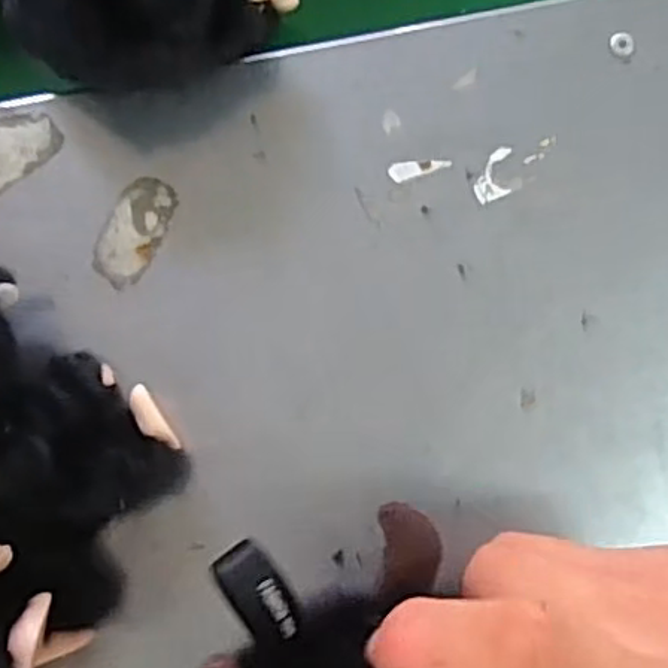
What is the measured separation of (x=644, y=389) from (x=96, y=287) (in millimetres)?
207

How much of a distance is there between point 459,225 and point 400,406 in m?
0.07

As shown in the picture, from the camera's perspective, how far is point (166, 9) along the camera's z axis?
312 mm

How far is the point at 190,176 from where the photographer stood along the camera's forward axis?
0.34 metres

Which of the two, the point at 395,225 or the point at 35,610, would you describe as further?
the point at 395,225

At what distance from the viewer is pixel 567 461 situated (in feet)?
1.01

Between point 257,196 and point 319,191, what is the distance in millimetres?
24

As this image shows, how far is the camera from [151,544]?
31.3 cm

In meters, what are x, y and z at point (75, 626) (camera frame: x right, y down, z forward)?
(-0.087, 0.099, 0.296)

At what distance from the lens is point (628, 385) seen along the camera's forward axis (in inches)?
12.33

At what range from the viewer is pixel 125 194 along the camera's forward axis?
0.34 meters

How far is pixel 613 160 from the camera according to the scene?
332 mm

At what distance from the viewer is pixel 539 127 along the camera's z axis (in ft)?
1.10

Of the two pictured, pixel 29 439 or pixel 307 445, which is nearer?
pixel 29 439

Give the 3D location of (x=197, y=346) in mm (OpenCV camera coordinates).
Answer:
(-50, 5, 327)

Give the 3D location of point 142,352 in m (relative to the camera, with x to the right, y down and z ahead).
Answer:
(-0.070, 0.007, 0.325)

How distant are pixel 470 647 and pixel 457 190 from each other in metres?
0.20

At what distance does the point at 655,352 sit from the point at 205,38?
20.1cm

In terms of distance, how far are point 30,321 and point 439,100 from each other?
175 mm

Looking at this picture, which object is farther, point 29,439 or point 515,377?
point 515,377

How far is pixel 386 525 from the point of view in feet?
0.67
